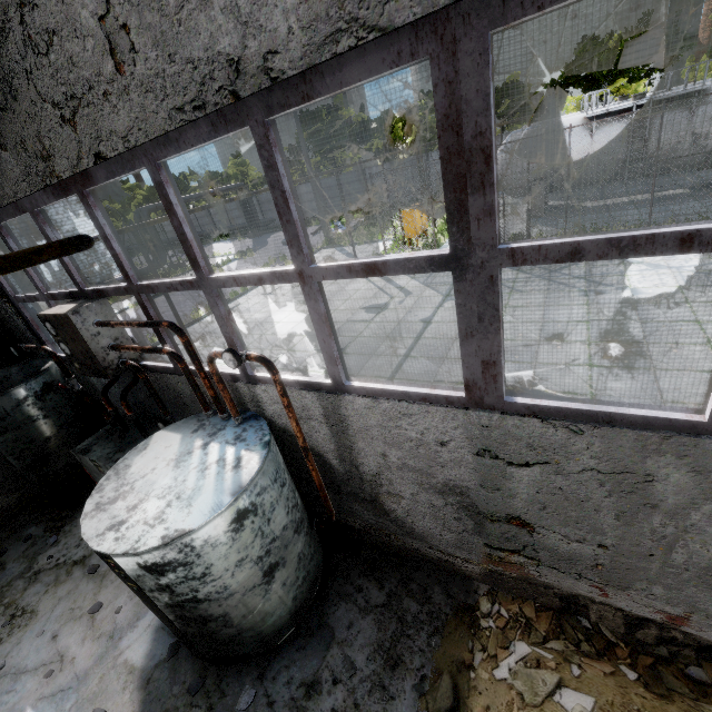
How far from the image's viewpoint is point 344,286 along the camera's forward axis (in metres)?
15.8

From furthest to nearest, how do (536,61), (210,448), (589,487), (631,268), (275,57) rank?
(536,61)
(631,268)
(210,448)
(589,487)
(275,57)

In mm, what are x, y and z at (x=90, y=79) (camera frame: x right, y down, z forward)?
(-2168, -2258, 2908)

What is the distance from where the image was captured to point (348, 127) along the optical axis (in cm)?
3600

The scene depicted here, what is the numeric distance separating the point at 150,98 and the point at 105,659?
618cm

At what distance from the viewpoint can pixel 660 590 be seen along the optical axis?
3000 mm

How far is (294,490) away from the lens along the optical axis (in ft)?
14.4

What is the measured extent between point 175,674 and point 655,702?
474 centimetres

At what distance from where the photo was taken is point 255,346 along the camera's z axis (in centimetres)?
1220

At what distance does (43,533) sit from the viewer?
658 centimetres

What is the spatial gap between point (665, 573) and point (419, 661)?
8.03 feet

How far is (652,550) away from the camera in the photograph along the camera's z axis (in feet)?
9.25

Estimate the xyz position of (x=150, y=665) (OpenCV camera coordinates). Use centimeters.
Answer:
(-244, 368, 423)

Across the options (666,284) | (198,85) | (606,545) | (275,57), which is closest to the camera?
(275,57)

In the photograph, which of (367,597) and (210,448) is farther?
(367,597)

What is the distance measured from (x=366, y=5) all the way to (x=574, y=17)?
3824 inches

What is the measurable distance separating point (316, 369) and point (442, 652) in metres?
6.94

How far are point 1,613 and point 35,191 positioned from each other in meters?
6.08

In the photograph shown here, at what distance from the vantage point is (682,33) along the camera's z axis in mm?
25625

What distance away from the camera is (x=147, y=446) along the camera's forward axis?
436 centimetres

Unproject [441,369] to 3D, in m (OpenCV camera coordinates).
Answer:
(1.99, 0.33, 8.34)

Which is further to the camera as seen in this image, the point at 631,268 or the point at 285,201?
the point at 631,268

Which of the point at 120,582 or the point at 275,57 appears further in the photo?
the point at 120,582
